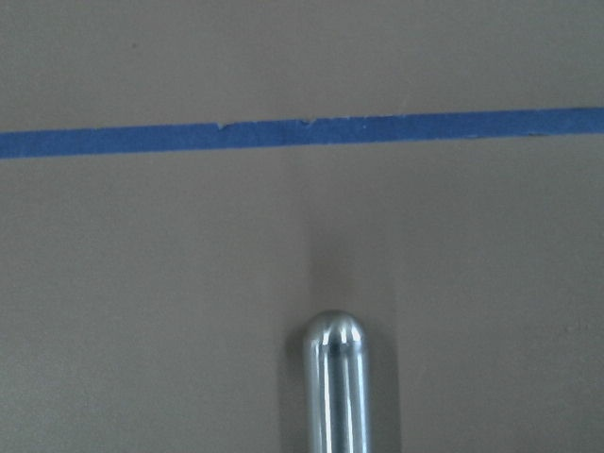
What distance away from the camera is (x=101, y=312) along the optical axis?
0.568ft

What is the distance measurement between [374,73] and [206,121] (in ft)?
0.213

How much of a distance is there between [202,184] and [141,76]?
4.5 cm

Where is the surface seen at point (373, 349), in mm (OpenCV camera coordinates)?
(28, 48, 176)

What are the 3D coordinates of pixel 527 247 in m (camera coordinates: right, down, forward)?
(0.088, 0.007, 0.172)

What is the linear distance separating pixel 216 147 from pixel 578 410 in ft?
0.598

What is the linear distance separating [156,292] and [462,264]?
0.397 feet

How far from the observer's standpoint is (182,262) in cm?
17.1

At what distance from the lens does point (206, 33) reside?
6.29 inches

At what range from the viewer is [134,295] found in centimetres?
17.2

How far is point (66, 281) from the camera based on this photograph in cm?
17.1

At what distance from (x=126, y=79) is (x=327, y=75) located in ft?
0.242

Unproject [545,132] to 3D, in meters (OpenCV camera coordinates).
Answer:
(0.093, -0.037, 0.167)

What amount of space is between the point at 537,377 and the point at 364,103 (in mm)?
131

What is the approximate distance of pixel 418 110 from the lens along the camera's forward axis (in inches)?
6.49

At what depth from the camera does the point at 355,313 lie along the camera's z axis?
0.174 m

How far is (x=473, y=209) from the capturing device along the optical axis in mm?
170

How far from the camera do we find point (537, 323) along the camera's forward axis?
17.6 centimetres
